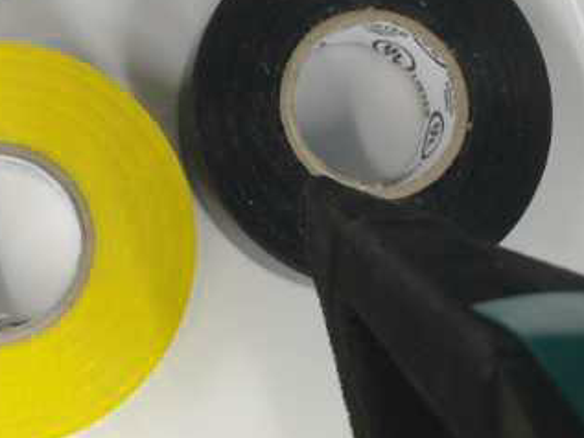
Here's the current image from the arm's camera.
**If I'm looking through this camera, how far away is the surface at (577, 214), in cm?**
about 25.6 cm

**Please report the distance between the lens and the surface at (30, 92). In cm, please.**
about 21.5 cm

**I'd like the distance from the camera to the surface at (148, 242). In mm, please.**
about 216 mm

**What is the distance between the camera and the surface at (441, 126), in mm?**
about 237 mm

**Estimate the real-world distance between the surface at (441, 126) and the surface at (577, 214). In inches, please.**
about 1.6 in

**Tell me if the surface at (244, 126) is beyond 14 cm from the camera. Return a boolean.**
true

